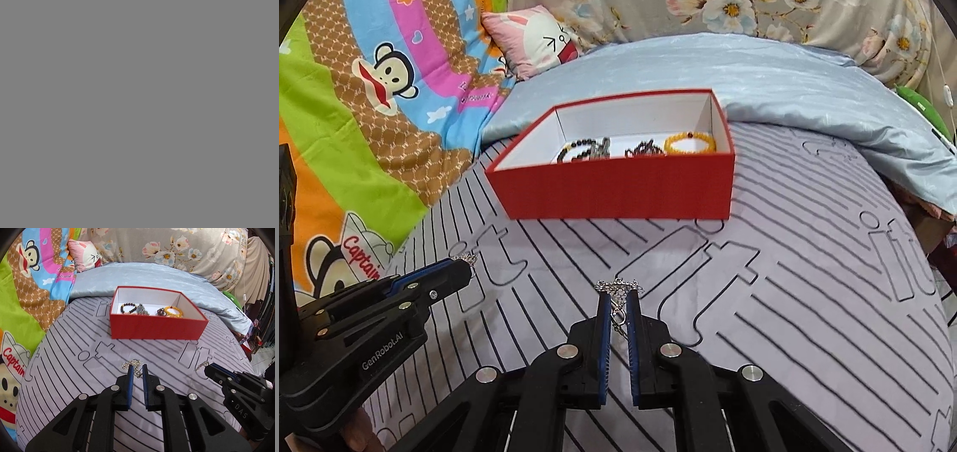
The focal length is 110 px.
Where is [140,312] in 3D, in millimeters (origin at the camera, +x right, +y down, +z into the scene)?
(9, -81, 305)

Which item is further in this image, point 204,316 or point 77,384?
point 204,316

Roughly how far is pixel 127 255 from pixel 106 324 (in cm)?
100.3

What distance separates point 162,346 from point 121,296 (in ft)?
0.731

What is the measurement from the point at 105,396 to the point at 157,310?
0.964 ft

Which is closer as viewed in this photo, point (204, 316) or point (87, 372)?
point (87, 372)

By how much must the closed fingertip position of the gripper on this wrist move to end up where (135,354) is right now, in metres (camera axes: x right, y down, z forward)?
(-0.005, -0.005, 0.079)

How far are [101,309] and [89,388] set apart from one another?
9.76 inches

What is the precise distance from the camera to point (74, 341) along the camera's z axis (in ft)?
0.705

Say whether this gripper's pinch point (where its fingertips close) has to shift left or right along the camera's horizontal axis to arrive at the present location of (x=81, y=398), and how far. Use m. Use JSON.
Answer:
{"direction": "left", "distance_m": 0.043}

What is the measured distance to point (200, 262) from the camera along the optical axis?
0.779 metres

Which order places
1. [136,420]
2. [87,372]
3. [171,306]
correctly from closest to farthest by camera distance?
1. [136,420]
2. [87,372]
3. [171,306]

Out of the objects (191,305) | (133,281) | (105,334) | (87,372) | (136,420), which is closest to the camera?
(136,420)

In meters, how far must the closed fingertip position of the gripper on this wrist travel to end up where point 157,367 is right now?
0.075

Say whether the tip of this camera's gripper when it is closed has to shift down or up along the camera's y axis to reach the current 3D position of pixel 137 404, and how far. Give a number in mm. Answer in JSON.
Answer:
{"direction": "down", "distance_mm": 67}

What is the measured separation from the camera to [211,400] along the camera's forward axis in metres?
0.145

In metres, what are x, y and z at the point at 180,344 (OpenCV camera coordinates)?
(0.103, 0.011, 0.239)

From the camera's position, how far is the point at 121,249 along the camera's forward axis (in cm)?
77.0

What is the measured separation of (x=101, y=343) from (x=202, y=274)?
4.294 feet

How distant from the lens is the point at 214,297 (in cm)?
55.1

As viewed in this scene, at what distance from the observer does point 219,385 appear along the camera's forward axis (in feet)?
0.542

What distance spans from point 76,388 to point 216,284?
58.22 inches

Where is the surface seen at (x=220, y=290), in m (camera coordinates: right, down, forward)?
(1.007, -0.598, 0.879)

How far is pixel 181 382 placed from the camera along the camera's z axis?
175 mm

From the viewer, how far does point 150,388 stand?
0.078m

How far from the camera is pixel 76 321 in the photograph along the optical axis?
0.266 m

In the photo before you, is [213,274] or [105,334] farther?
[213,274]
